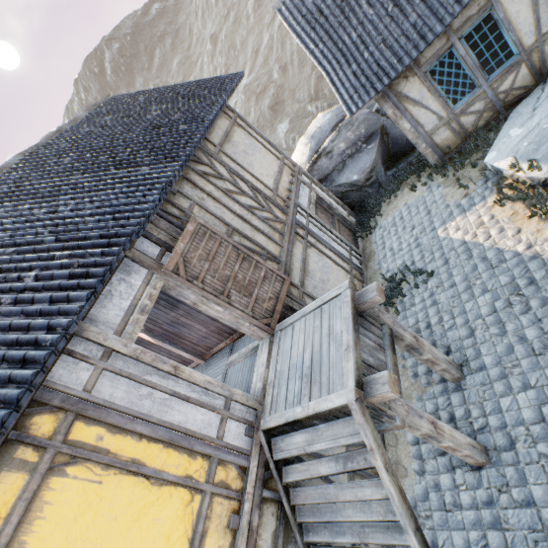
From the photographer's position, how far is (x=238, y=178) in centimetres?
776

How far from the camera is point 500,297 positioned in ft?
19.3

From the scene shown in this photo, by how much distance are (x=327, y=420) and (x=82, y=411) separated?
288cm

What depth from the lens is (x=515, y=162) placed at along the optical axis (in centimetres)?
678

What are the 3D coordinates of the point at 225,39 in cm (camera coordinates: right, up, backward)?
(-857, 4156, -5833)

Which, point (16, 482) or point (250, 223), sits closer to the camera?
point (16, 482)

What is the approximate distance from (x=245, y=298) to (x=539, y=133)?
7.05 meters

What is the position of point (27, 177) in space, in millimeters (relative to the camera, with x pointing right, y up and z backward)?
(-5075, 1976, -6673)

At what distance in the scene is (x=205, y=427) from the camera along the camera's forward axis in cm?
415

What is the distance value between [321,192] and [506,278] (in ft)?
19.9

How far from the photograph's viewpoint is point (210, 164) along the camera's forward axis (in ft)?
24.0

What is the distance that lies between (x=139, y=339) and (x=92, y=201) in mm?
3799

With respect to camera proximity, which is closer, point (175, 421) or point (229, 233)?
point (175, 421)

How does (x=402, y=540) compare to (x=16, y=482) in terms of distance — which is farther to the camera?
(x=402, y=540)

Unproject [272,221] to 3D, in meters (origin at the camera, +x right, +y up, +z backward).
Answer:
(-0.04, 1.25, -7.74)

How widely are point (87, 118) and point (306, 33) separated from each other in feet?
21.5

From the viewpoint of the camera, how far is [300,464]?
4.07m

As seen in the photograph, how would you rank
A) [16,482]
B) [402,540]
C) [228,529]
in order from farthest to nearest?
[228,529]
[402,540]
[16,482]

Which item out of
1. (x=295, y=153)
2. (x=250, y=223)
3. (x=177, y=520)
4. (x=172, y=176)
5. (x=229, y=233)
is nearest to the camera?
(x=177, y=520)

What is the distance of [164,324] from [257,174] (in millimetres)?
4465

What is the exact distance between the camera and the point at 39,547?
2.70 meters

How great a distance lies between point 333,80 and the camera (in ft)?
27.9

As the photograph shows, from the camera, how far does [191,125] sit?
7010mm
